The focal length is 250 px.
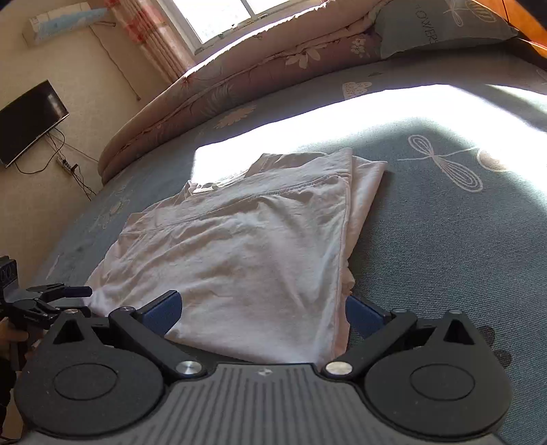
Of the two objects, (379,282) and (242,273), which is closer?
(379,282)

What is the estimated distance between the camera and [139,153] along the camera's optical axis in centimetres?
114.0

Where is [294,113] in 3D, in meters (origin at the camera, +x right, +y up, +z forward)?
(0.067, 0.262, 0.506)

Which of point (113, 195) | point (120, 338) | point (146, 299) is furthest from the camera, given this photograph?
point (113, 195)

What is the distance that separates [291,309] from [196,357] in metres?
0.100

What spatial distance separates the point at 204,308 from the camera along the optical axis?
0.240 metres

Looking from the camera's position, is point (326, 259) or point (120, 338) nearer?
point (120, 338)

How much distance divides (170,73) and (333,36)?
2.201 meters

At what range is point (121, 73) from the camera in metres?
1.973

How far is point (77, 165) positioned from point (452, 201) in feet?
7.499

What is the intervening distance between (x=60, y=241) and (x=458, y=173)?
1.515 meters

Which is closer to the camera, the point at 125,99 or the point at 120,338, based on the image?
the point at 120,338

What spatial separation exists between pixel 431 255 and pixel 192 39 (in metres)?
2.884

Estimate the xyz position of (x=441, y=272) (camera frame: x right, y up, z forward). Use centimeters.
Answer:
(13.0, -2.7, 15.3)

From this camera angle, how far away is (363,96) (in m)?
0.418

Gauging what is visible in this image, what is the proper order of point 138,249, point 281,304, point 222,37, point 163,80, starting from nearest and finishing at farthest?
point 281,304 < point 138,249 < point 222,37 < point 163,80

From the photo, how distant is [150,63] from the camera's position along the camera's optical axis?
209.5 cm

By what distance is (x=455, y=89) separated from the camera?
0.960ft

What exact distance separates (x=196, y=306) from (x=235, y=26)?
260.8cm

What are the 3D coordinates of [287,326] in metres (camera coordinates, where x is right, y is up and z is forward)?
(0.018, -0.069, 0.184)

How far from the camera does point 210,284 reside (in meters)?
0.257

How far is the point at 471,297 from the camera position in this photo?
0.417 ft

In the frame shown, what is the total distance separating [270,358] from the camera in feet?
0.557
